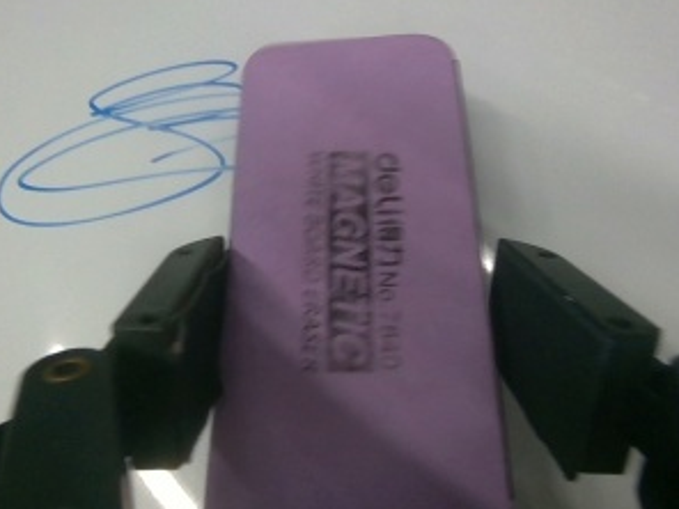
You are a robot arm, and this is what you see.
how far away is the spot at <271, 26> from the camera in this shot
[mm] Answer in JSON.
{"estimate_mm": 165}
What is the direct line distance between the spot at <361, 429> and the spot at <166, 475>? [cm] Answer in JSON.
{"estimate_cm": 4.5}
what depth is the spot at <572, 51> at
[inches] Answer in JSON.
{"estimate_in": 5.7}
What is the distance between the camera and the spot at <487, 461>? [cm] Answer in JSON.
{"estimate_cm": 7.8}
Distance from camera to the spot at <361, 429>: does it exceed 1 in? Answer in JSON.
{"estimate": true}
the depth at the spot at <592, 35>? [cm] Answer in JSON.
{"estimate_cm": 14.4}
